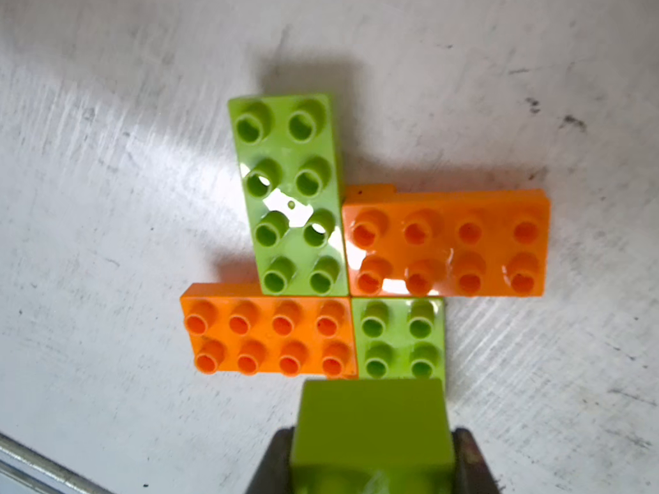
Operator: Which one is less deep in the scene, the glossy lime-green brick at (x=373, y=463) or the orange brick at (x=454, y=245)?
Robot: The glossy lime-green brick.
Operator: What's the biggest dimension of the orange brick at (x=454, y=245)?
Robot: 6.3 cm.
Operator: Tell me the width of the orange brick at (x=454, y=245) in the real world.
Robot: 3.2 cm.
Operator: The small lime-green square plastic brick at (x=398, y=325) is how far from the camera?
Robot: 15.2 cm.
